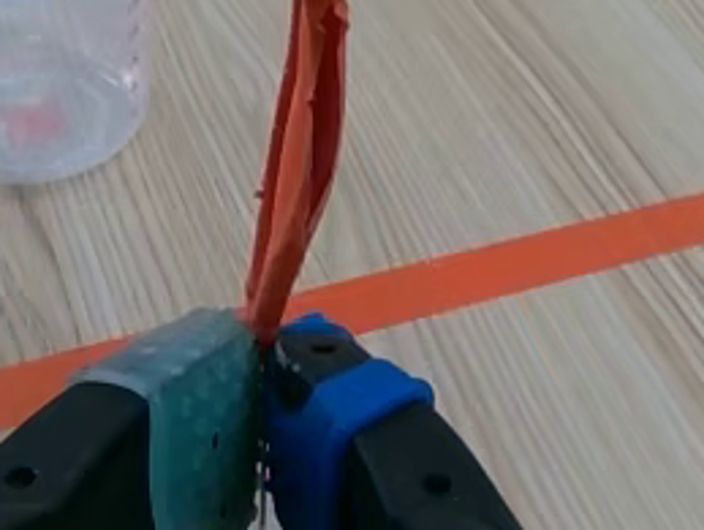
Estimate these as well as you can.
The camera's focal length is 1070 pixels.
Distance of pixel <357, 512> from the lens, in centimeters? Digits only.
9.7
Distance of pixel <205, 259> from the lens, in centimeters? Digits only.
32.1
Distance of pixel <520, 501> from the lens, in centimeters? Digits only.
27.8
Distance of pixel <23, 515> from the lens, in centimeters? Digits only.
8.1
